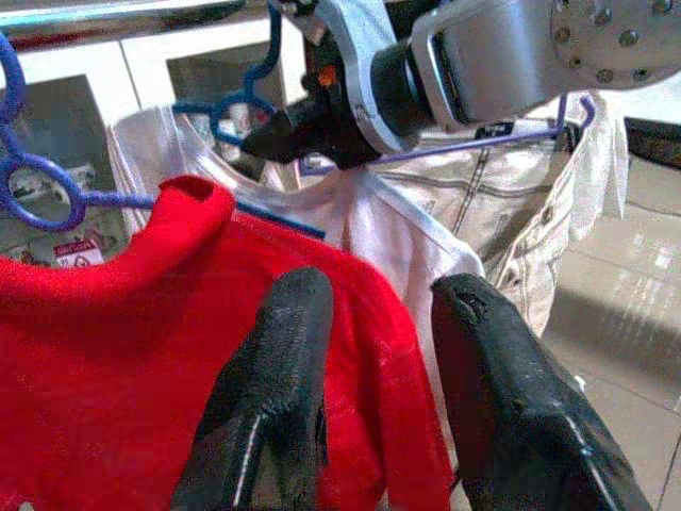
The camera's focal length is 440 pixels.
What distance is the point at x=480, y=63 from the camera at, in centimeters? 17.6
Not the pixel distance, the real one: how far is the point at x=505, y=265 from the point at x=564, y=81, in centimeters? 36.5
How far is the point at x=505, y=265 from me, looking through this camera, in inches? 20.1
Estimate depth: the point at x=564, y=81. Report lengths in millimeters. 169
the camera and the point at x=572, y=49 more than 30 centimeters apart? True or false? False.
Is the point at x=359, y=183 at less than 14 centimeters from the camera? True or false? False.
